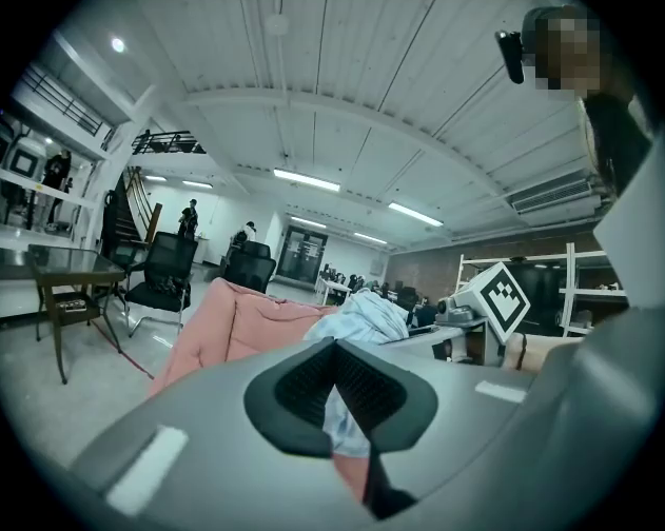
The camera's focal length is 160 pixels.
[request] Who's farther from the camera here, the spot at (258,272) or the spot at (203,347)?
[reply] The spot at (258,272).
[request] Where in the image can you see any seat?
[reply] (234,321)
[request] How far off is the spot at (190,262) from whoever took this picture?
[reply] 1.36 metres.
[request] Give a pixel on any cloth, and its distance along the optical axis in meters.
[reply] (360,316), 0.17 metres
